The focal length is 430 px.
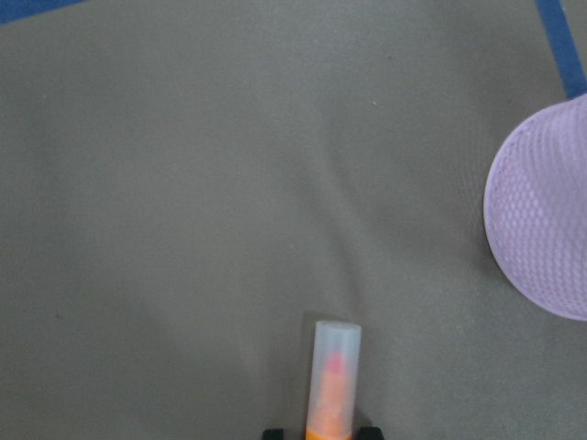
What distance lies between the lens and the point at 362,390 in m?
0.155

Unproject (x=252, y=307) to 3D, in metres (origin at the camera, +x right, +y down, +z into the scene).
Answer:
(-0.015, 0.031, 0.153)

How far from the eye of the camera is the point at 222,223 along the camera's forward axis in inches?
6.03

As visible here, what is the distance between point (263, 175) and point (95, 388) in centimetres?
9.5

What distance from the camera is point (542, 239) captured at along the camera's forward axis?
13.2 centimetres

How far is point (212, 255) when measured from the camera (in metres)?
0.153

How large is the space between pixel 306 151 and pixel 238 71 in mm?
39

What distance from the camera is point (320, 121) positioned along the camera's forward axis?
0.157 metres

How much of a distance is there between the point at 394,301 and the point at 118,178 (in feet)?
0.358

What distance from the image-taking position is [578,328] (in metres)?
0.161

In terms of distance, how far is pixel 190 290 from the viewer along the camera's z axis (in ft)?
0.498

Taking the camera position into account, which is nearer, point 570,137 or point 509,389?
point 570,137

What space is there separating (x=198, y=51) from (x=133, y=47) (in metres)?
0.023

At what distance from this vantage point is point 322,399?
0.474 feet

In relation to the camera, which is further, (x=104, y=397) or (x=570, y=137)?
(x=104, y=397)

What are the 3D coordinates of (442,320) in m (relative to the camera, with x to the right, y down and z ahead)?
(0.055, 0.037, 0.158)

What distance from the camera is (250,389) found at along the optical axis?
0.500 ft

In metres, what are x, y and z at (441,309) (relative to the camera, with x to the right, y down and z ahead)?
(0.055, 0.032, 0.158)

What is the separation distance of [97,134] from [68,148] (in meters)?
0.011

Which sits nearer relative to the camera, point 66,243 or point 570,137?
point 570,137
